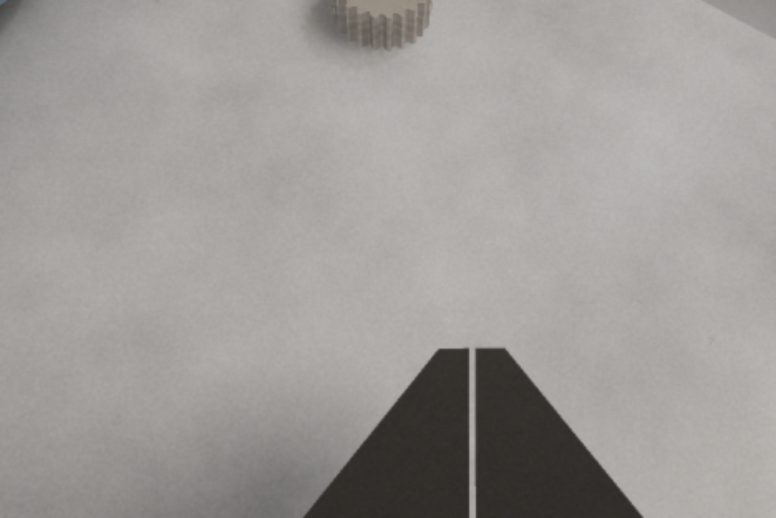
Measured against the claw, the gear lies left.
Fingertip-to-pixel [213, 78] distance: 11.6 cm.
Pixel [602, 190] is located 8.3 cm from the end effector's fingertips.
